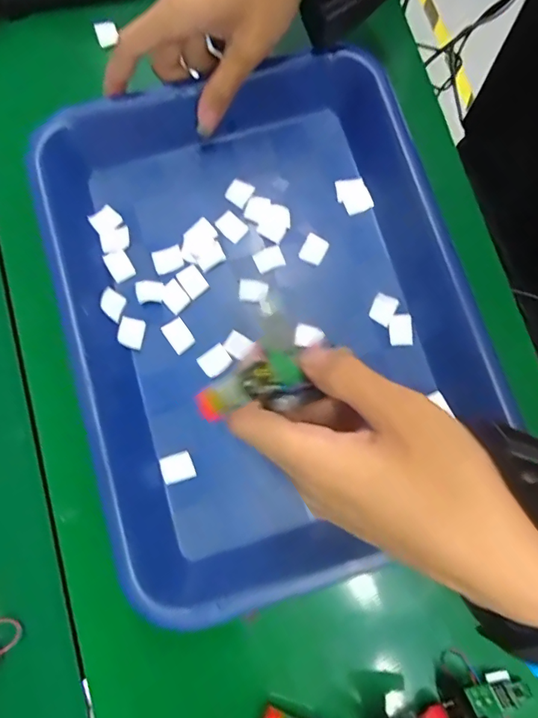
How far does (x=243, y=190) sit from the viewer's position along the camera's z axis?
336 mm

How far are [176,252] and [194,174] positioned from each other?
2.57 inches

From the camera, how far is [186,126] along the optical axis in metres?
0.335

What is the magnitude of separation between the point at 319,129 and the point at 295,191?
0.052m

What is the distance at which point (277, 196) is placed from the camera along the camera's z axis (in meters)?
0.337

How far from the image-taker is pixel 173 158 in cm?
34.6

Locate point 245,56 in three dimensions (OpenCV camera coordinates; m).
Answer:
(-0.015, -0.190, 0.294)

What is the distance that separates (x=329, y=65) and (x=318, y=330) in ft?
0.613

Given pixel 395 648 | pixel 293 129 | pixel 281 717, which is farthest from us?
pixel 293 129

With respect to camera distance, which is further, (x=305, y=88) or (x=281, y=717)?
(x=305, y=88)

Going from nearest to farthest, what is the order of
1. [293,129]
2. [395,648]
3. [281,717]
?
1. [281,717]
2. [395,648]
3. [293,129]

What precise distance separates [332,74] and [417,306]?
0.580 feet

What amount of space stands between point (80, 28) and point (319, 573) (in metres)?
0.442

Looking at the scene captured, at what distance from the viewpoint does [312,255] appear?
329 millimetres

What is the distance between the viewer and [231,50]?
29.2 cm

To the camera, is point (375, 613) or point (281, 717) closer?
point (281, 717)

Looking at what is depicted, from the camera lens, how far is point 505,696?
0.274 metres

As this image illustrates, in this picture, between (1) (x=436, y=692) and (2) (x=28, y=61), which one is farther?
(2) (x=28, y=61)

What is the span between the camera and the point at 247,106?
335 millimetres

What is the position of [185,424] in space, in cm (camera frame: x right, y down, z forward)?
(-5.6, 4.4, 31.2)

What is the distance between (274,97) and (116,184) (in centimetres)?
13.1

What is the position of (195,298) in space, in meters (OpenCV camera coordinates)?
(-0.051, -0.042, 0.323)

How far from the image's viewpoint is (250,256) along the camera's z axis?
1.079ft
